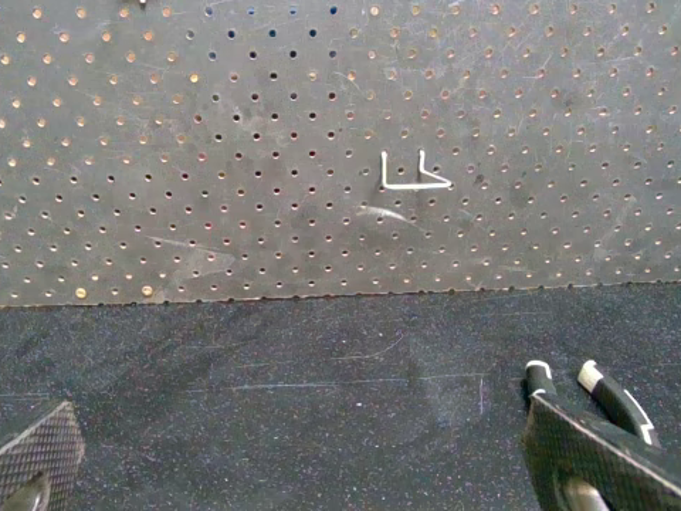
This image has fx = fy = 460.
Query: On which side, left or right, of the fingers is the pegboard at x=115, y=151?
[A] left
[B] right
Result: A
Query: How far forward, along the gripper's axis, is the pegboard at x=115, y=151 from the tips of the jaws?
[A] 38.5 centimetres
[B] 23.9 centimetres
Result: B
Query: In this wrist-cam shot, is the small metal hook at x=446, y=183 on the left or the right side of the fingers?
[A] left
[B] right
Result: B
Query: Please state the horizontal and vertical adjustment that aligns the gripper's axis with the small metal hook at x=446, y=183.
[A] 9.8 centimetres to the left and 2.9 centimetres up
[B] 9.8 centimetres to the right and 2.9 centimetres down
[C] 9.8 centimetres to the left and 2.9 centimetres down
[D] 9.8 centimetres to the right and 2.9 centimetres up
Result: B
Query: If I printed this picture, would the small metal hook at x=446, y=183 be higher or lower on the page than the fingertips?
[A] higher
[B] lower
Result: A
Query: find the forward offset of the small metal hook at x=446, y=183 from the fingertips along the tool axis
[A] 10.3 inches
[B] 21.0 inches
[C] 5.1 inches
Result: A
